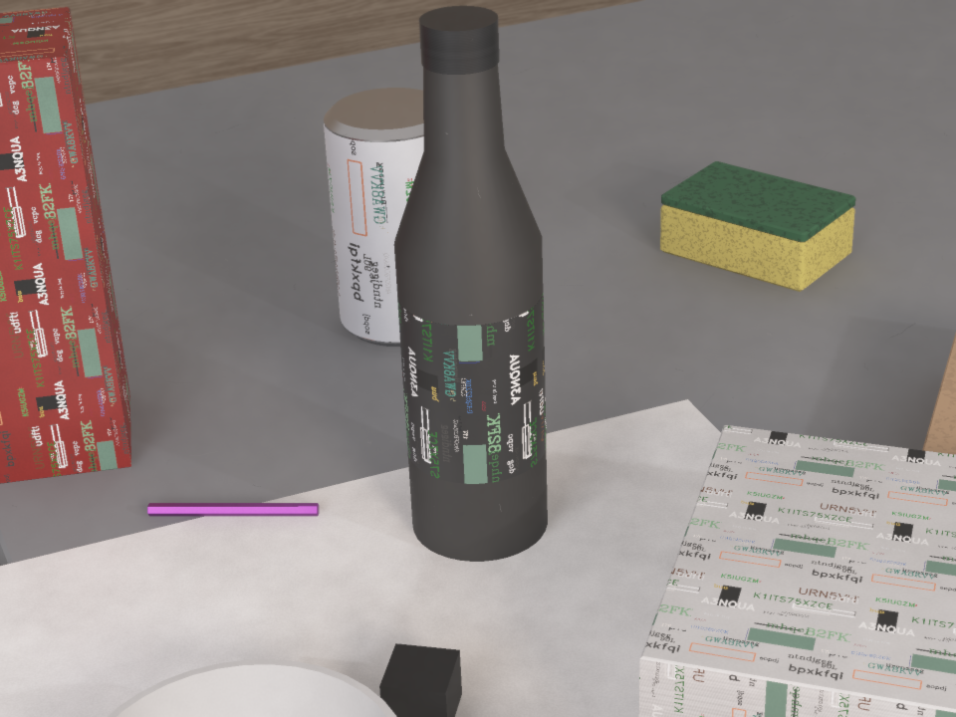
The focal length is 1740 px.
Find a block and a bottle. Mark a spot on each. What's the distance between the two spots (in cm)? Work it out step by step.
Block: pixel (422, 681), depth ~ 64.4 cm
Bottle: pixel (471, 310), depth ~ 68.4 cm
Offset in the image plane ~ 14.0 cm
Depth offset = 68.4 - 64.4 = 4.0 cm
Total distance = sqrt(offset in the image plane**2 + depth offset**2) = sqrt(14.0**2 + 4.0**2) = 14.6 cm
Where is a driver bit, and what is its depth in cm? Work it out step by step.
Position in the image: (232, 509)
Edge pixels: (147, 509), (319, 509)
Size in the image = 319 - 147 = 172 px
True size ~ 7.8 cm
Depth = focal length * true size / size in the image = 1740 * 7.8 / 172 = 78.9 cm
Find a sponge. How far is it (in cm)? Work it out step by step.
Position in the image: (757, 225)
Edge pixels: (662, 202), (851, 249)
Size in the image = sqrt((851 - 662)**2 + (249 - 202)**2) = 195 px
True size ~ 11.0 cm
Depth = focal length * true size / size in the image = 1740 * 11.0 / 195 = 98.2 cm
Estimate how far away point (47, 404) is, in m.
0.795
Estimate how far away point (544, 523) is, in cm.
75.9
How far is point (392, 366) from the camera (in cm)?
89.4
